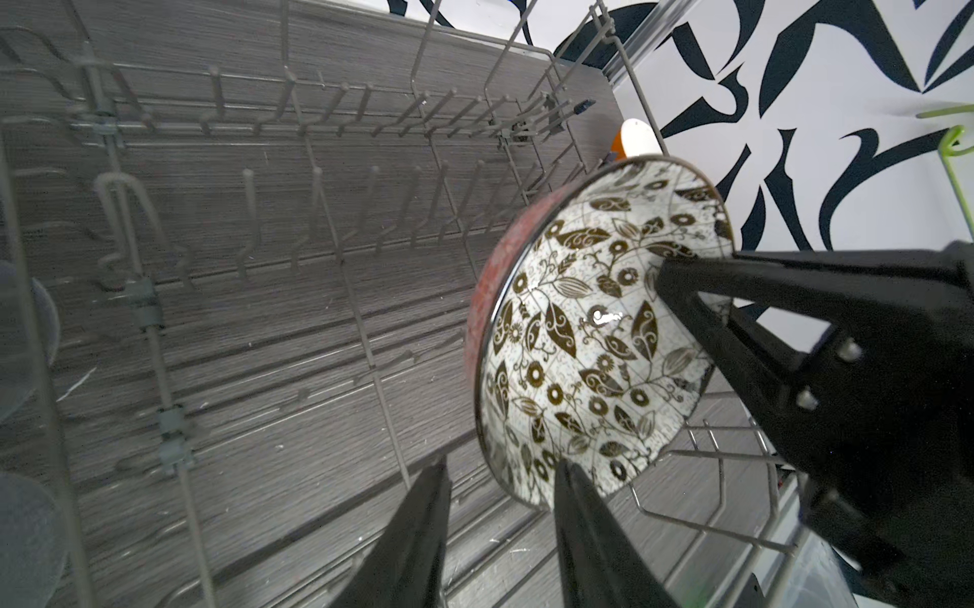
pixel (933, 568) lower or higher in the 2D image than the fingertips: Lower
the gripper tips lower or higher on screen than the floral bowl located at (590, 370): Lower
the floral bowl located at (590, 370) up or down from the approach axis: Down
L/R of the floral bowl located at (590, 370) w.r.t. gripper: Right
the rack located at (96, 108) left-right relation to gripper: Left
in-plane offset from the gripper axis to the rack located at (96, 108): 27.9 centimeters left, 8.8 centimeters up
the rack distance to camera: 23.7 centimeters
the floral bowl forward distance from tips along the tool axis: 8.3 centimeters
